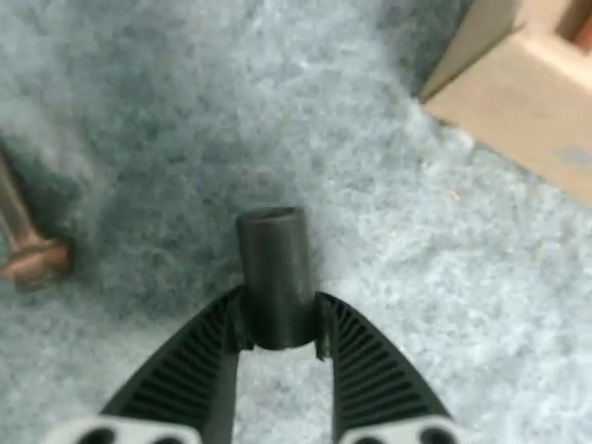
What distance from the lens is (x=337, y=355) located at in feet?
0.319

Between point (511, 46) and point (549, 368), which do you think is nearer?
point (511, 46)

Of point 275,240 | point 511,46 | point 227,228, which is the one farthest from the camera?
point 227,228

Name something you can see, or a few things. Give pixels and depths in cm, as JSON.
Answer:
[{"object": "black sleeve", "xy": [275, 269], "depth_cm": 10.4}]

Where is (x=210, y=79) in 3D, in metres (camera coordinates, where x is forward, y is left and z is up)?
(0.124, 0.029, 0.042)

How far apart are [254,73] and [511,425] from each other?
0.134m

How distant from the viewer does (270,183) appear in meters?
0.125

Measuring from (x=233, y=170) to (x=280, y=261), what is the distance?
0.036 metres

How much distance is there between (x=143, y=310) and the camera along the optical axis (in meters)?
0.123

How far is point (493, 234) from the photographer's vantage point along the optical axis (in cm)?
12.9

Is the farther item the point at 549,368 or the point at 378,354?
the point at 549,368

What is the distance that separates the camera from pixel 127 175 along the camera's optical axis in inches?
4.82

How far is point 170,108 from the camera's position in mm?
123

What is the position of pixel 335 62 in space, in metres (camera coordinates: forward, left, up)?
(0.126, -0.008, 0.048)

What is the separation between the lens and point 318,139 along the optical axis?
0.413ft

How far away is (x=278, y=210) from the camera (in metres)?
0.108

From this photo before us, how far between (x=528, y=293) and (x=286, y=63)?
10.3 cm

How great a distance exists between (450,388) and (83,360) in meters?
0.111
